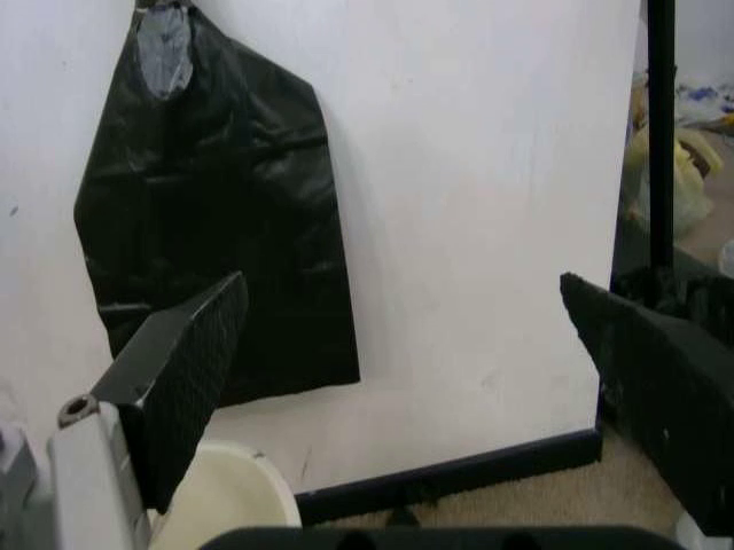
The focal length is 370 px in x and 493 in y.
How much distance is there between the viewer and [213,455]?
37.1 centimetres

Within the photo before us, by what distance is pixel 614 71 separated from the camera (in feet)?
1.427

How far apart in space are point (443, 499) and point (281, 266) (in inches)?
15.53

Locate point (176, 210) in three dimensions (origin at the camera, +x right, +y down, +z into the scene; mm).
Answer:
(-202, -54, 408)

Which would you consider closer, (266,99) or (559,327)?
(266,99)

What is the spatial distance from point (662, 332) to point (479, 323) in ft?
1.476

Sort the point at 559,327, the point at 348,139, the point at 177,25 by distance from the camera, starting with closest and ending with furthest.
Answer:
the point at 177,25 < the point at 348,139 < the point at 559,327

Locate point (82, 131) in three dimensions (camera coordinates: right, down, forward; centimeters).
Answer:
(-31.3, -12.2, 41.7)

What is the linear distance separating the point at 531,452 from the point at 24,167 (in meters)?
0.741

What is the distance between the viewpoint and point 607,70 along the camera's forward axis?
43.4 centimetres

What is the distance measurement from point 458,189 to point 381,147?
0.105m

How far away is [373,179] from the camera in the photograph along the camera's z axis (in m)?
0.453

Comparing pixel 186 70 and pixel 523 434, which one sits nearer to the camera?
pixel 186 70

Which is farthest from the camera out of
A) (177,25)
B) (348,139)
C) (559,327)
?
(559,327)

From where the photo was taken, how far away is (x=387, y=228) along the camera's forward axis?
18.61 inches

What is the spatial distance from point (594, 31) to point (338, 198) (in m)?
0.327

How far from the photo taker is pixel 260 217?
16.32 inches

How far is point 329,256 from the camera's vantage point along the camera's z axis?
1.418 feet

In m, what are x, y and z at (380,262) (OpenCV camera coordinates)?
(0.025, -0.013, 0.486)

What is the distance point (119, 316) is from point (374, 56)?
1.241 ft

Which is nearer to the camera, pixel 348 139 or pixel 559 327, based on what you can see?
pixel 348 139

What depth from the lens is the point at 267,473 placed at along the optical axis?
342mm

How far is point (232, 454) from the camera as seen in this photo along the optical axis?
36.4 cm
